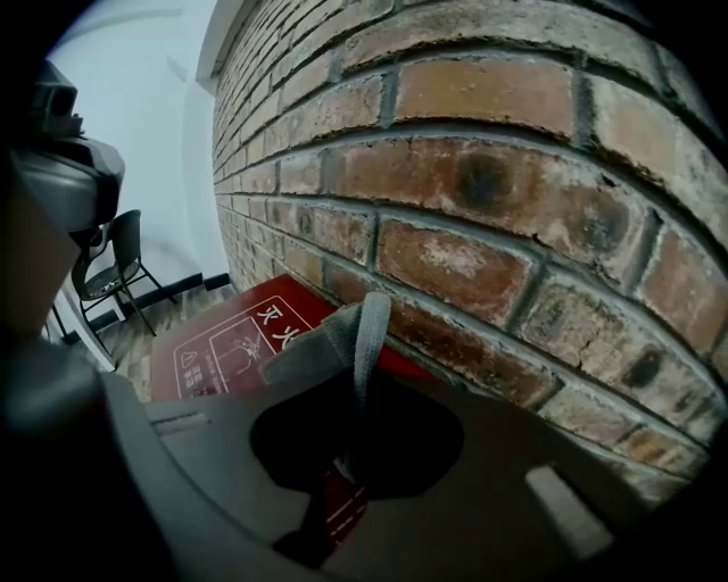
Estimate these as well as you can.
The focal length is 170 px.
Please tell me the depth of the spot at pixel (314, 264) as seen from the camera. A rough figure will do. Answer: Approx. 22 cm
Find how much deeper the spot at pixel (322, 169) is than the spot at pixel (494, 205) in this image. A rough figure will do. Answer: Approx. 8 cm
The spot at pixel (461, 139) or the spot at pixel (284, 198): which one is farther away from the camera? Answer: The spot at pixel (284, 198)
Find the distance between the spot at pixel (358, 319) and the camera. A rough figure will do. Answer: Approx. 11 cm
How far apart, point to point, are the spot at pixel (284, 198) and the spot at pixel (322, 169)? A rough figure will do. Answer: Approx. 10 cm
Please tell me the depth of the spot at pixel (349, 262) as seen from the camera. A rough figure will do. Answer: Approx. 17 cm
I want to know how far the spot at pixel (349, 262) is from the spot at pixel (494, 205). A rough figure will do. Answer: Approx. 13 cm
